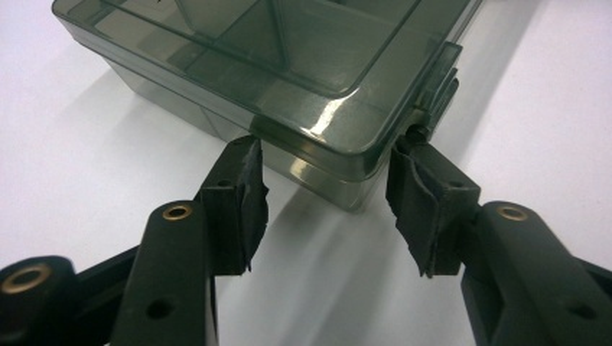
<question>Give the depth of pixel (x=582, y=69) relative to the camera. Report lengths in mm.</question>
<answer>Approximately 133 millimetres</answer>
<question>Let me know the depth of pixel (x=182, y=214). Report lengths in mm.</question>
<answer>Approximately 66 millimetres</answer>
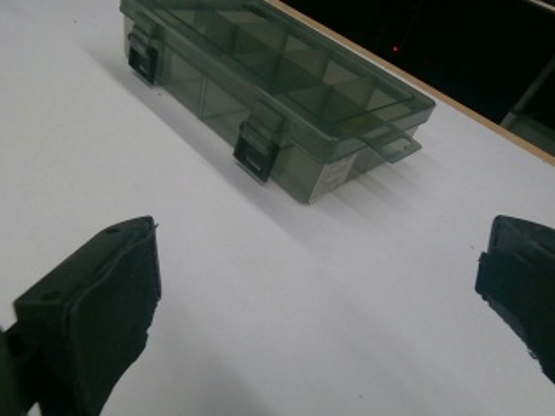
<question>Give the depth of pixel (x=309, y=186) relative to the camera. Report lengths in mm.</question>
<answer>Approximately 206 millimetres</answer>
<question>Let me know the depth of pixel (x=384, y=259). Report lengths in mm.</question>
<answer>Approximately 202 millimetres</answer>
